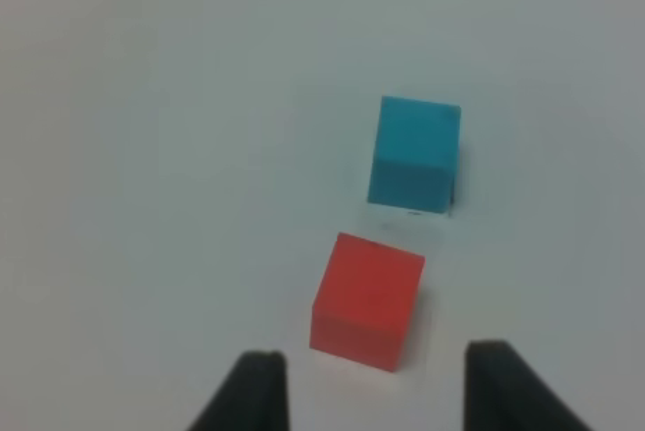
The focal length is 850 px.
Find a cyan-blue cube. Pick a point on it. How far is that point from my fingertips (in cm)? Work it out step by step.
Where the fingertips would meet: at (357, 387), depth ≈ 12.0 cm
Cyan-blue cube: at (415, 152), depth ≈ 41.1 cm
Forward = object depth - fingertip depth = 41.1 - 12.0 = 29.1 cm
Right of the fingertips ≈ 3.4 cm
Down from the fingertips ≈ -4.1 cm
Distance = √(forward² + right² + down²) = √(29.1² + 3.4² + (-4.1)²) = 29.6 cm
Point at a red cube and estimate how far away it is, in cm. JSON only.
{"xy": [368, 300], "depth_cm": 36.4}
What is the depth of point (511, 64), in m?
0.51
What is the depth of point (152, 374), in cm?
37.2
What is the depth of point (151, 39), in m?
0.50
